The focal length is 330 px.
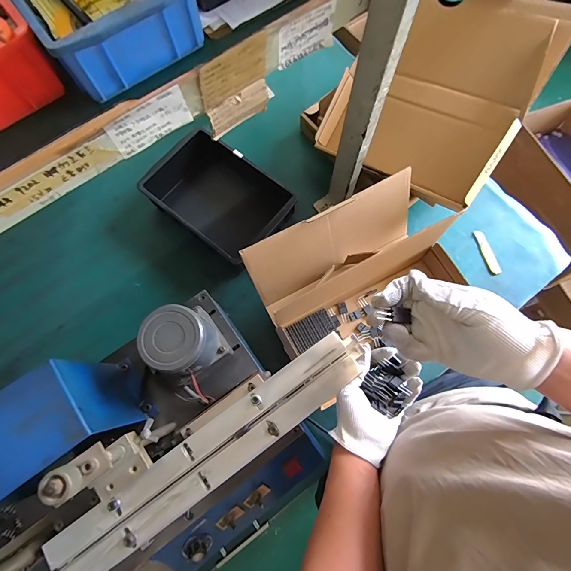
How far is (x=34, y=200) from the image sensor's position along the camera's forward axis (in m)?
0.33

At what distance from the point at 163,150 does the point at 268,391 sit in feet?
2.07

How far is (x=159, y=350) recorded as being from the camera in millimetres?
369

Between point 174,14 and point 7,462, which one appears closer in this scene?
point 174,14

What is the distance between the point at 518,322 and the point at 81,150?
1.378ft

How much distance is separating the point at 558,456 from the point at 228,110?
46.7 centimetres

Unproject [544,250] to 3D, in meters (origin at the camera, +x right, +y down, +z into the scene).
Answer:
(0.584, -0.080, 0.740)

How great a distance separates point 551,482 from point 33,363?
0.81 meters

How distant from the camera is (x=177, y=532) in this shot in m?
0.43

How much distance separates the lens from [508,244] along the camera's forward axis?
0.74 meters

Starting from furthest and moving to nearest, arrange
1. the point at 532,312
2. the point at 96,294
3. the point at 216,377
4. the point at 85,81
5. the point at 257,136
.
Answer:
the point at 532,312
the point at 257,136
the point at 96,294
the point at 216,377
the point at 85,81

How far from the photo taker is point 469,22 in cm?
58.8

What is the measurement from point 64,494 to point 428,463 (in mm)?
326

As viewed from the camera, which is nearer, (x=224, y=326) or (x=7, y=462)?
(x=7, y=462)

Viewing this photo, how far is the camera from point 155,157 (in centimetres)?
76.3

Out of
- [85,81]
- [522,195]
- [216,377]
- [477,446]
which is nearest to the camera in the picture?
[85,81]

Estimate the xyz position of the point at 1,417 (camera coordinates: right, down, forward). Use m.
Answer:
(-0.305, 0.142, 0.353)

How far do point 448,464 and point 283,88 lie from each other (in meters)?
0.92

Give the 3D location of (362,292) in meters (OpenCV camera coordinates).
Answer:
(0.150, 0.013, 0.641)

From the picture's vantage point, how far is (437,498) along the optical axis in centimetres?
29.4

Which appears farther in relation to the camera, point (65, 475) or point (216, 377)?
point (216, 377)

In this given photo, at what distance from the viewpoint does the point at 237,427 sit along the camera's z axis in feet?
1.14

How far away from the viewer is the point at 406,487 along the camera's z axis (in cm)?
33.0
